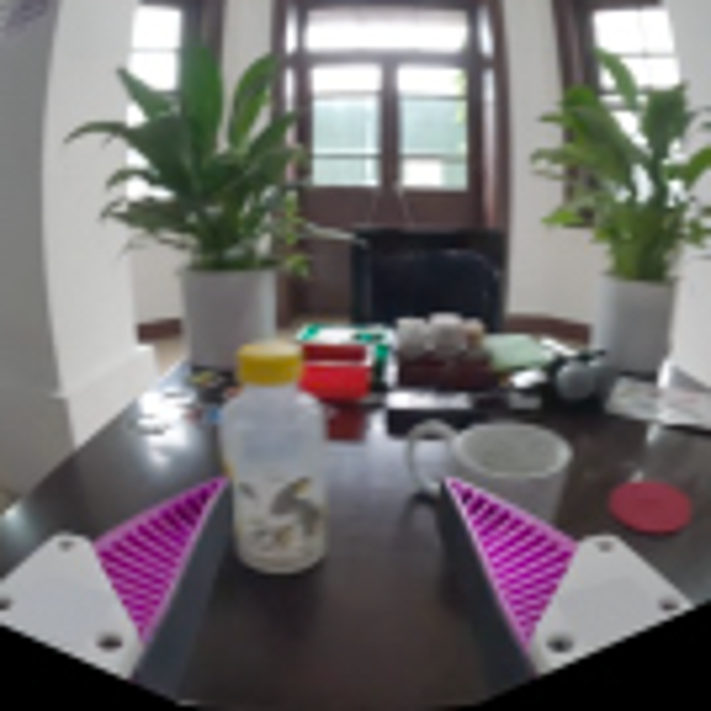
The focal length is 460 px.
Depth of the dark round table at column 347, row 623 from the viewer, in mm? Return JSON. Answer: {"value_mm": 270}
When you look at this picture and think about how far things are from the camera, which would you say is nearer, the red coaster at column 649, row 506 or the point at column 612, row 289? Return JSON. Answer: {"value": "red coaster at column 649, row 506"}
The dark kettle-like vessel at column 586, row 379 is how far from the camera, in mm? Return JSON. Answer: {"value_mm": 563}
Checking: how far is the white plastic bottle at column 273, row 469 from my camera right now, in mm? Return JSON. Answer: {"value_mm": 279}
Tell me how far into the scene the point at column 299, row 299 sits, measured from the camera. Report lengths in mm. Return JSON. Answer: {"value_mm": 3940}
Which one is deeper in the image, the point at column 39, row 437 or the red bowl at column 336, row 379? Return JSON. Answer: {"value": "point at column 39, row 437"}
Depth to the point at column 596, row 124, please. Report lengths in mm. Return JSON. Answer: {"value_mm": 595}
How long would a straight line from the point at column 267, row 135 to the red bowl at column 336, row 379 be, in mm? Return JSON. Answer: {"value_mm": 374}
